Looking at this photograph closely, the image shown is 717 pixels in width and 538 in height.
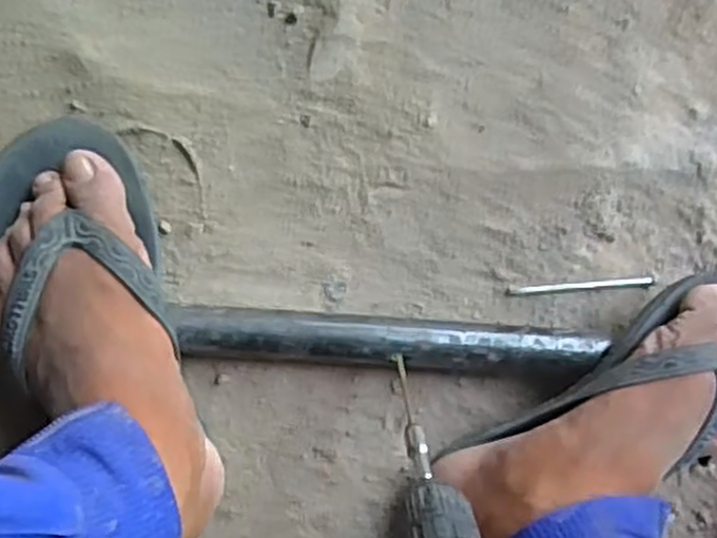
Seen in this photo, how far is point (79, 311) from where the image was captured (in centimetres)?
41.9

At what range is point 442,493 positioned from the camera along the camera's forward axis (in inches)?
15.59

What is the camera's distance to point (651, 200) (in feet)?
1.880

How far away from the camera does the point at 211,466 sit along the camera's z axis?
474 mm

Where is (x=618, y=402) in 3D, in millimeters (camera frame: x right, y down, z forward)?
(146, 78, 482)

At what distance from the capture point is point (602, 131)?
1.826ft

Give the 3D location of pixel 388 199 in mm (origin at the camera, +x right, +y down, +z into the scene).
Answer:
(17, -42, 535)

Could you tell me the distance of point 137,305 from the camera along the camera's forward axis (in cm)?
42.4

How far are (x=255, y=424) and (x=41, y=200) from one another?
0.194 metres

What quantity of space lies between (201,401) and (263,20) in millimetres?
240

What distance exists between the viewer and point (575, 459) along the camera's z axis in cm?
46.7

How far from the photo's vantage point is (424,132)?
537 mm

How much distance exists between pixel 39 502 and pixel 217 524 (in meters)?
0.208

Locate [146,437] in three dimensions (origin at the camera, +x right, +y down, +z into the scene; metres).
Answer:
(-0.109, 0.086, 0.404)

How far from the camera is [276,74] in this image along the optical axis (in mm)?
519

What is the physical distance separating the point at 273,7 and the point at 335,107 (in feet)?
0.231
